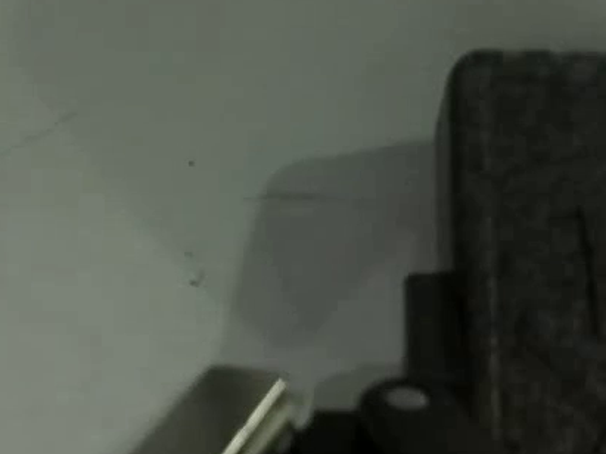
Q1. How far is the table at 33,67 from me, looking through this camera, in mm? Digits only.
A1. 215

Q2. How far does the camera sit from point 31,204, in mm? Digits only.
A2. 215

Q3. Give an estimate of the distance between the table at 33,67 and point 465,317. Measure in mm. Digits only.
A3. 108

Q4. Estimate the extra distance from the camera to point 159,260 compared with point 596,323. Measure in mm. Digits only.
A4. 63

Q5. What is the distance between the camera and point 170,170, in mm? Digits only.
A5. 211

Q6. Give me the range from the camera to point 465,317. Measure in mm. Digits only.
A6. 148

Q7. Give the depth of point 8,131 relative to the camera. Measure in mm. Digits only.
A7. 216

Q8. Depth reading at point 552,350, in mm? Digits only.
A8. 148

